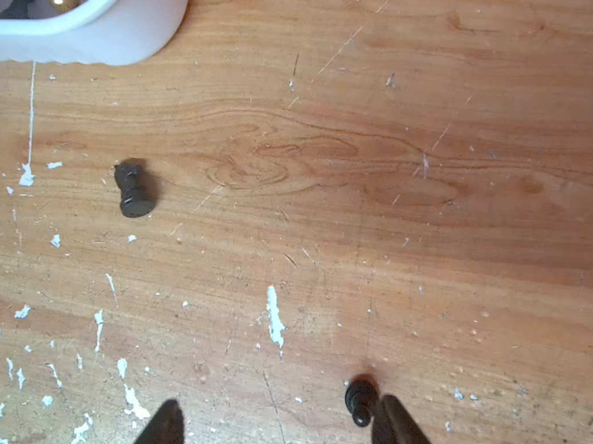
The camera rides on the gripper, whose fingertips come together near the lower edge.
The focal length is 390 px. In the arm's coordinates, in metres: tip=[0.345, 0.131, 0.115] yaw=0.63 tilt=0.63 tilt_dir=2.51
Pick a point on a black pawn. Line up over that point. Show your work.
Black pawn: pixel (360, 401)
Where the gripper would land: (328, 336)
Error right in the image ≈ 0.015 m
Error up in the image ≈ -0.025 m
Image right, in the arm's axes = (cos(yaw), sin(yaw)) = (cos(0.63), sin(0.63)) = (0.808, 0.589)
Image up, in the arm's axes = (-sin(yaw), cos(yaw)) = (-0.589, 0.808)
Move = error right · image right + error up · image up = 0.015 · (0.808, 0.589) + (-0.025) · (-0.589, 0.808) = (0.027, -0.011) m
Target = tip + move = (0.345, 0.131) + (0.027, -0.011) = (0.372, 0.120) m
Distance to move = √(0.027² + (-0.011)²) = 0.029 m
Lined up already (within 0.02 m)? 0.029 ≥ 0.02, so no
